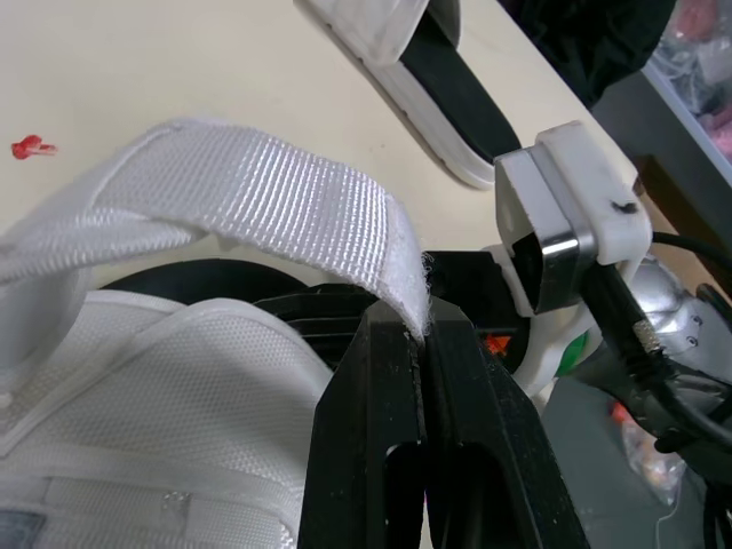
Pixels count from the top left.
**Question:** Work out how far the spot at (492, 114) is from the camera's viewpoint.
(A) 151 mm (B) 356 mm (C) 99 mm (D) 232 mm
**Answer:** B

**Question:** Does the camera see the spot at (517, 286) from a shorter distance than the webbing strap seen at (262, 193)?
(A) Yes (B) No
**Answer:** B

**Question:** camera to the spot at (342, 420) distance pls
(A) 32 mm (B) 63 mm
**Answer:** B

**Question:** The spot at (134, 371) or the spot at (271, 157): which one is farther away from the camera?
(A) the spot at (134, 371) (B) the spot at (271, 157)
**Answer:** A

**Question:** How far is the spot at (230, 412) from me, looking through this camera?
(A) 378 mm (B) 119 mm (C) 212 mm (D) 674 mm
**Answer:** B

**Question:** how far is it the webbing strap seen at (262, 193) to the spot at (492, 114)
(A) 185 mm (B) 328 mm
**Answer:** B

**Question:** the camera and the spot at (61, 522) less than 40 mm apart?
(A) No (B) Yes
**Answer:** A

